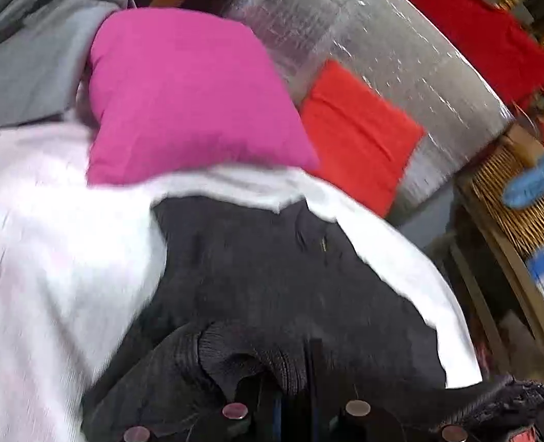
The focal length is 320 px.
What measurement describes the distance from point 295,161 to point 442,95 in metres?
0.70

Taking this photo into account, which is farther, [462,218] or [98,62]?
[462,218]

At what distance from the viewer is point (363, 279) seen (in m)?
0.50

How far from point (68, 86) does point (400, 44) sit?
895mm

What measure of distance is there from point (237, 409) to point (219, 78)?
0.47m

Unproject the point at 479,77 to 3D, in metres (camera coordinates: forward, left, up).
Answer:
(0.804, -0.672, 0.513)

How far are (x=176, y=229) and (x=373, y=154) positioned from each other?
0.69 m

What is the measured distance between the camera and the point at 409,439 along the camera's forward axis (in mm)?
60

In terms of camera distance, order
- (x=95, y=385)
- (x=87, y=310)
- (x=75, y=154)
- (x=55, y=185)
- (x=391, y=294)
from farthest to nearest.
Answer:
(x=391, y=294), (x=75, y=154), (x=55, y=185), (x=87, y=310), (x=95, y=385)

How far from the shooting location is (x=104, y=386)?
201mm

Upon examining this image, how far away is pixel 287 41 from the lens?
2.843ft

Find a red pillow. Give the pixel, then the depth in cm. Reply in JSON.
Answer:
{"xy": [355, 131], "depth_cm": 86.6}

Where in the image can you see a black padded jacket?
(279, 285)

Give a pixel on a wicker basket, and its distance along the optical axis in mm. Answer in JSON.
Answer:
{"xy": [525, 218], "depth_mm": 668}

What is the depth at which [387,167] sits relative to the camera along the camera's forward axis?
895 millimetres

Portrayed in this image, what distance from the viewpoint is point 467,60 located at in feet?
2.60

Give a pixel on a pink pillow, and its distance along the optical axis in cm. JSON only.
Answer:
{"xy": [182, 95], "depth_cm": 40.6}

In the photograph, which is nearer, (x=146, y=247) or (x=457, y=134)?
(x=146, y=247)

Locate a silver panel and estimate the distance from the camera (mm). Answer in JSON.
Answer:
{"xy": [366, 34], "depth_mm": 818}

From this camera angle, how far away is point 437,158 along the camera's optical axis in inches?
39.22

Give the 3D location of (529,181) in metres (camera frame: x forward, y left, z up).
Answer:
(0.617, -0.666, 0.133)

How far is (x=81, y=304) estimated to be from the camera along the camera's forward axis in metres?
0.25
